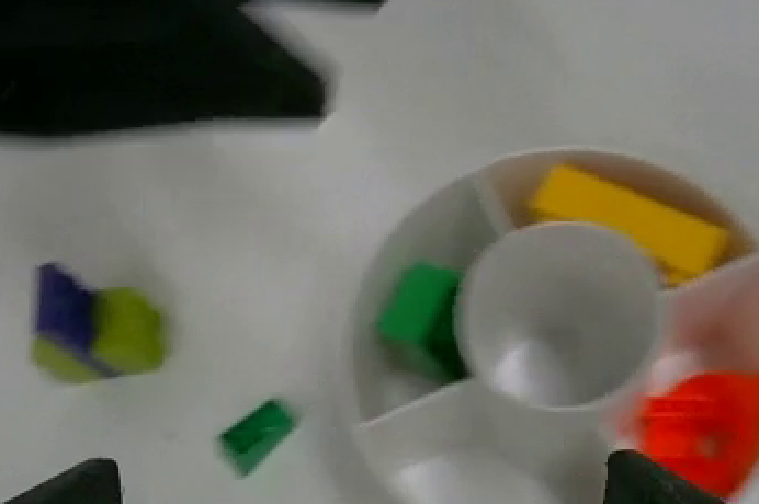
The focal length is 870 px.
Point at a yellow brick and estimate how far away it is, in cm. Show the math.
Pixel: (683, 242)
Opposite edges: (541, 186), (717, 260)
Apparent size = sqrt((717 - 541)^2 + (260 - 186)^2) = 191 px
Actual size: about 6.5 cm
Distance = focal length * actual size / apparent size = 870 * 6.5 / 191 = 29.6 cm
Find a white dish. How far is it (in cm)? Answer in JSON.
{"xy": [428, 443], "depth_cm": 33.1}
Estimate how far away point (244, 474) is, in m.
0.386
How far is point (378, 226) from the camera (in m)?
0.420
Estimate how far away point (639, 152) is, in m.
0.409
